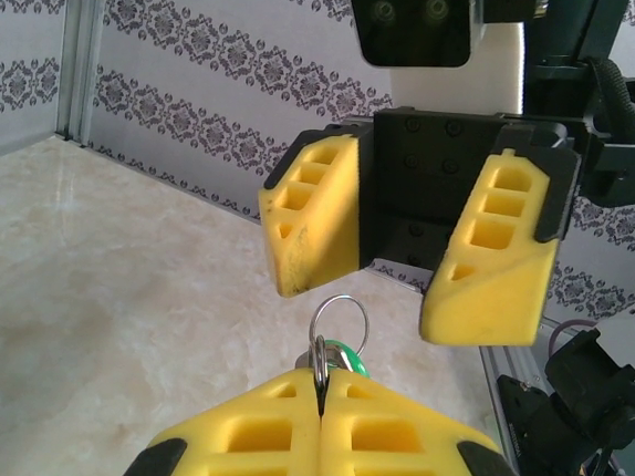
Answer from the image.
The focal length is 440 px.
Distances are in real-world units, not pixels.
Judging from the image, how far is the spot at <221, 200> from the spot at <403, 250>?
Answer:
0.611 metres
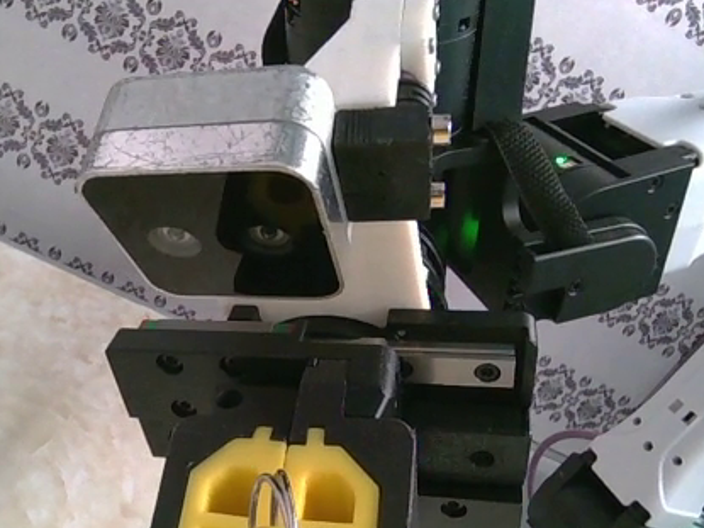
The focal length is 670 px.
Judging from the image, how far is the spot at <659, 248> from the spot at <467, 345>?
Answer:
0.133 metres
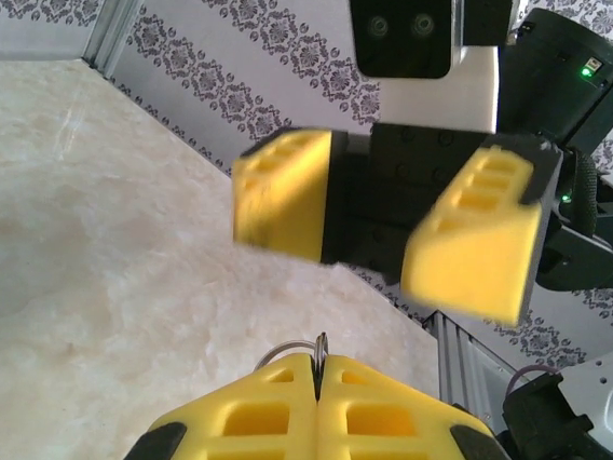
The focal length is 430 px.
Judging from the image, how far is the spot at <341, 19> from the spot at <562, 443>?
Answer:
0.584 metres
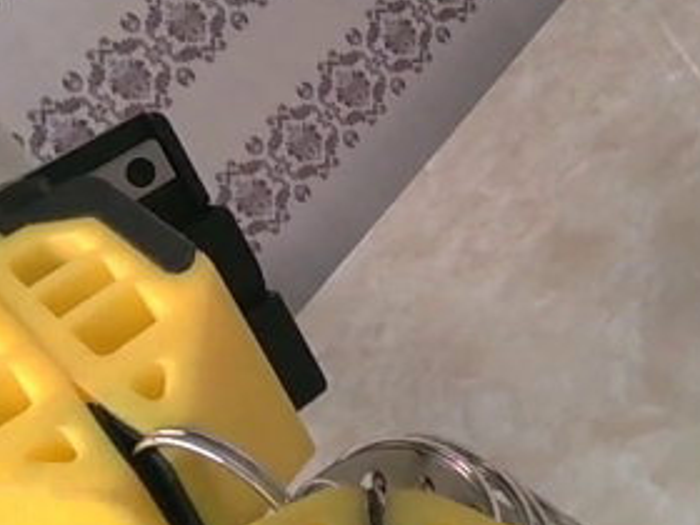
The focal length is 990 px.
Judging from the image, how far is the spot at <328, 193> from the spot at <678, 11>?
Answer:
0.304 metres
